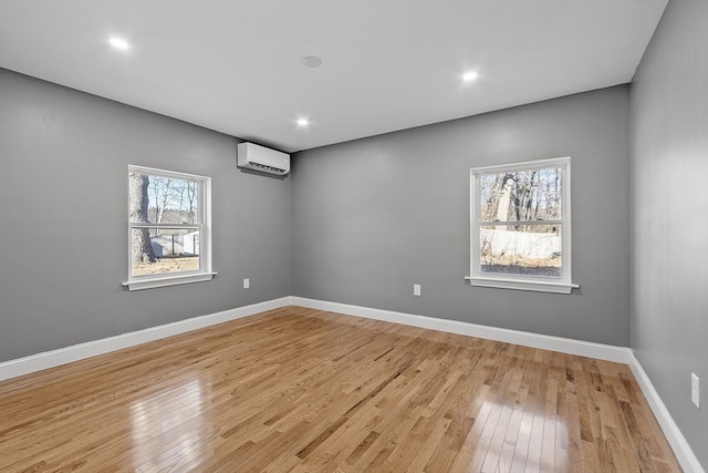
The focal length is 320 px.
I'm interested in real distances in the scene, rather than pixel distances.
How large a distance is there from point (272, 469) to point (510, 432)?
1.35 m

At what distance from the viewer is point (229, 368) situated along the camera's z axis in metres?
2.83

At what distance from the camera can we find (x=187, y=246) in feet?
13.5

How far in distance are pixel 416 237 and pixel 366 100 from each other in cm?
177

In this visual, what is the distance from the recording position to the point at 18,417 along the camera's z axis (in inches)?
81.8

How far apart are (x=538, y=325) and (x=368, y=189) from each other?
2614 mm

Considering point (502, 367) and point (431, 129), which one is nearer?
point (502, 367)

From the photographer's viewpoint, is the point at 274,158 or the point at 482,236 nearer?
the point at 482,236

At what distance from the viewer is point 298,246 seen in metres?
5.29

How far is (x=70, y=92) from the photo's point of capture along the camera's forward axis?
300cm

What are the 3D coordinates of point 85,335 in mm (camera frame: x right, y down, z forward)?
(-2556, 938, 3082)

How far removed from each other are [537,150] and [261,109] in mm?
2947

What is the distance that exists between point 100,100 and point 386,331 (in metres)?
3.89

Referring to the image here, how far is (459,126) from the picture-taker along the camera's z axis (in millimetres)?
3814

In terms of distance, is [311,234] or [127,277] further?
[311,234]

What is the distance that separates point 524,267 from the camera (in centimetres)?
351

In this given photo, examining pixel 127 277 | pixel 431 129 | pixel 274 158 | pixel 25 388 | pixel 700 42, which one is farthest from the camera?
pixel 274 158

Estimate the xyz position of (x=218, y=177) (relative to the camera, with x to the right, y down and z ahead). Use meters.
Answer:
(-1.80, -0.78, 4.30)

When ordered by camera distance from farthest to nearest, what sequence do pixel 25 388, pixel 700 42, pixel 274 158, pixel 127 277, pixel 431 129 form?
1. pixel 274 158
2. pixel 431 129
3. pixel 127 277
4. pixel 25 388
5. pixel 700 42

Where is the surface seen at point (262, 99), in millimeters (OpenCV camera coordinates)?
(-922, -1386, 3268)

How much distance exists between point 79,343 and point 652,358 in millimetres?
4693

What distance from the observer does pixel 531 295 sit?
3359 mm

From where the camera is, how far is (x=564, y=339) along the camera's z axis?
318cm
